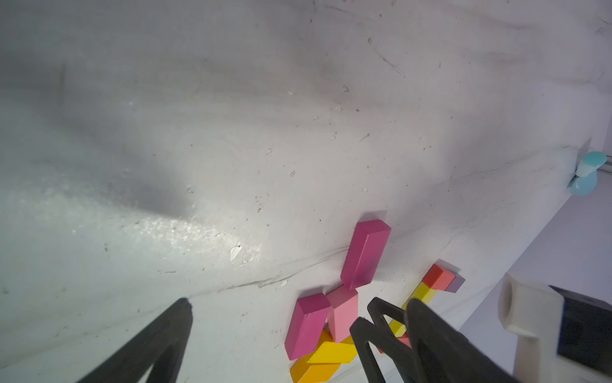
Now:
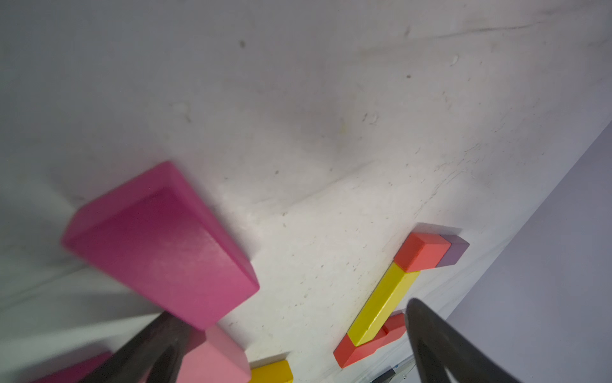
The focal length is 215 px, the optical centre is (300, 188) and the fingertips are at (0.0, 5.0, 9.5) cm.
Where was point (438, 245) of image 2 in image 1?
[448, 275]
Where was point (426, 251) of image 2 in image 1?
[442, 277]
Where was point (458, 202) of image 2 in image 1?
[460, 249]
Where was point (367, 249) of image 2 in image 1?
[413, 269]
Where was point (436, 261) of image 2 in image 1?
[446, 285]
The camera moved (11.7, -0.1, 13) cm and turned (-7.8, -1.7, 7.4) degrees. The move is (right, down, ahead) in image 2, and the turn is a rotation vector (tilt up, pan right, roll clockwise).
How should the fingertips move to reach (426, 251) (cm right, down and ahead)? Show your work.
In image 1: (442, 277)
Lens distortion: small
With the camera's turn undone = (442, 277) rotated by (7.8, 1.7, -7.4) degrees = (454, 227)
Parallax in x = 454 - 426 = 28 px
Pixels from centre = 454 - 300 = 154 px
Depth = (focal length * move right - pixels from centre * move ahead) / parallax = (215 * 11.7 - 154 * 13) / 28 = (2515.5 - 2002) / 28 = 513.5 / 28 = 18.3 cm
Right of the camera ~ 10.7 cm
Down from the camera ~ 5.0 cm
Offset = (right, down, depth) - fingertips = (10.7, 5.0, 18.3) - (0.0, 5.0, 9.5) = (10.7, 0.0, 8.8) cm
Between the fingers? no
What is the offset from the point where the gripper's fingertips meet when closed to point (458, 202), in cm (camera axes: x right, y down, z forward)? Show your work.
In image 1: (460, 249)
Lens distortion: small, but non-square pixels can throw off triangulation
Depth by eye ~ 20.3 cm
Right of the camera = (x - centre x) * depth / focal length = (458 - 300) * 20.3 / 215 = 14.9 cm
Down from the camera = (y - centre y) * depth / focal length = (202 - 188) * 20.3 / 215 = 1.3 cm
Offset = (right, down, depth) - fingertips = (14.9, 1.3, 20.3) - (0.0, 5.0, 9.5) = (14.9, -3.7, 10.8) cm
Between the fingers? no
